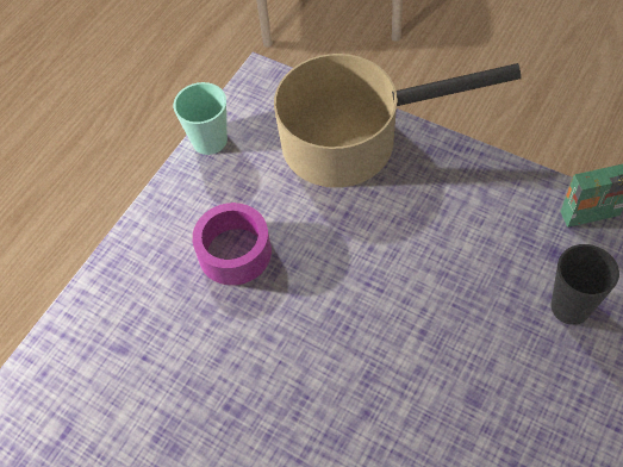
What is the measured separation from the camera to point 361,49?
2432 millimetres

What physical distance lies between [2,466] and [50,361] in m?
0.14

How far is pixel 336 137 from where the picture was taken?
4.020 ft

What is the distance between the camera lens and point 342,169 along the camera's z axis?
3.757ft

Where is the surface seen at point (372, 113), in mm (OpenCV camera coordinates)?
(91, -179, 1244)

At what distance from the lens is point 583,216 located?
1110 mm

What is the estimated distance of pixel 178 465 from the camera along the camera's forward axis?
0.99m

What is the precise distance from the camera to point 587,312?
1.02m

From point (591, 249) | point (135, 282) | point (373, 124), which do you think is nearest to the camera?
point (591, 249)

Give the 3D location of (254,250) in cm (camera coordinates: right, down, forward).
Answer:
(-7.5, 2.3, 108.2)

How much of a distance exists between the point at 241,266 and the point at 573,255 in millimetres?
412

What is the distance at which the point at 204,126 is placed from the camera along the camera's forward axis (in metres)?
1.16

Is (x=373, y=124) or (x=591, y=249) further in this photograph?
(x=373, y=124)

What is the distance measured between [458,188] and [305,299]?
0.891ft

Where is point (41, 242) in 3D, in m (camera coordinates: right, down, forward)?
(-0.706, 0.023, 2.150)

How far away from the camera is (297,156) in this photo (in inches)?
45.40

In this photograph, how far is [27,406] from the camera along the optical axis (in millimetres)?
1039

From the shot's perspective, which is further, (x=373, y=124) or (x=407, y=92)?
(x=373, y=124)

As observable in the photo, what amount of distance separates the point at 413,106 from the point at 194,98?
120.6cm

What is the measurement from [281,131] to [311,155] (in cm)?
5.6

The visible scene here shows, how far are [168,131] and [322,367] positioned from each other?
4.635 ft

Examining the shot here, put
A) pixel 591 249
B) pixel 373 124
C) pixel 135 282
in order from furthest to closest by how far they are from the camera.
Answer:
pixel 373 124
pixel 135 282
pixel 591 249
